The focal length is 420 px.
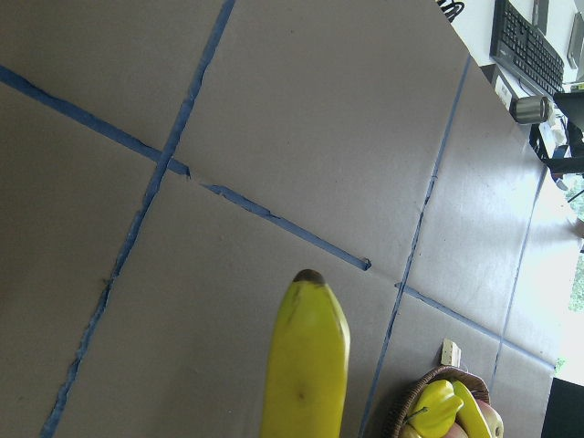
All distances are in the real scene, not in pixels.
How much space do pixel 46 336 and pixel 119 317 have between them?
2.07 inches

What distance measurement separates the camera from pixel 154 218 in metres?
0.359

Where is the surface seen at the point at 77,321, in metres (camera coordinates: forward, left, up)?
(0.324, 0.164, -0.077)

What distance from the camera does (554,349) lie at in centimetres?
110.3

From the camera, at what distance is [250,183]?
0.421 meters

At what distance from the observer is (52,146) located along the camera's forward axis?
0.304 m

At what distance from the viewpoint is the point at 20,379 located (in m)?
0.301

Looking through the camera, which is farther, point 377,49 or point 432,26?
point 432,26

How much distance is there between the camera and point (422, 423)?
1.882 feet

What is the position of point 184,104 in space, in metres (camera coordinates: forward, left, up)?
(0.369, 0.093, 0.102)

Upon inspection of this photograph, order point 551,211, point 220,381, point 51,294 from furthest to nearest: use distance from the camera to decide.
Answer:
point 551,211 → point 220,381 → point 51,294

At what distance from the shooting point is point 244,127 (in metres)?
0.411

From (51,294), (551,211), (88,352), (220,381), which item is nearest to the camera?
(51,294)

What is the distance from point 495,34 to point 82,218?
972 millimetres

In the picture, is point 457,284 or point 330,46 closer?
point 330,46

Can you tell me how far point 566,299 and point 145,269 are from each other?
1.175 meters

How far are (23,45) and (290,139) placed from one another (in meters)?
0.247

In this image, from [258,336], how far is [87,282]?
184 millimetres

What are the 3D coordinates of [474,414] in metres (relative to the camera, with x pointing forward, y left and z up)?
(0.630, -0.270, -0.288)

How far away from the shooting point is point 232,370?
1.392ft

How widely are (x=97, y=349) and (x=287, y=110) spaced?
286 mm

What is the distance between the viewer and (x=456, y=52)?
66.5cm

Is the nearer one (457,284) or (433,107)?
(433,107)
